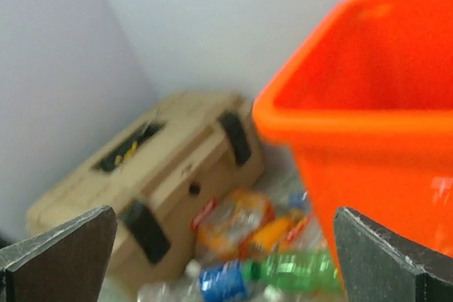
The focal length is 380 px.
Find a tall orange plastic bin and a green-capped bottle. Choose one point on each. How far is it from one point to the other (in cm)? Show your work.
Tall orange plastic bin: at (433, 103), depth ≈ 51.0 cm
Green-capped bottle: at (295, 270), depth ≈ 53.6 cm
Gap across the image ≈ 29.3 cm
Depth gap = 53.6 - 51.0 = 2.6 cm
Total distance = √(gap across the image² + depth gap²) = √(29.3² + 2.6²) = 29.4 cm
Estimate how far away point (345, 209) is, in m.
0.138
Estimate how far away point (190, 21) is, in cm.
77.3
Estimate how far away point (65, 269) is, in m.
0.107
